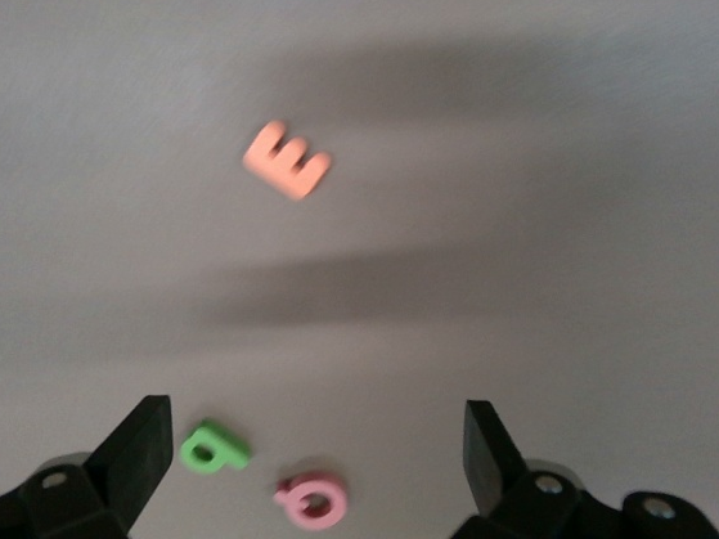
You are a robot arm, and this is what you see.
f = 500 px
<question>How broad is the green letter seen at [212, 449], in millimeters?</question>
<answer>I'd estimate 34 mm.</answer>
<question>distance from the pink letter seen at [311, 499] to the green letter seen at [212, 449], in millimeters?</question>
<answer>Around 61 mm.</answer>
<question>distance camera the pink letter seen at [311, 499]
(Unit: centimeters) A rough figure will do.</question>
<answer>Roughly 27 cm.</answer>
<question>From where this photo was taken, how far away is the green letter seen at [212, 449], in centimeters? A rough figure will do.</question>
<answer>Depth: 26 cm.</answer>
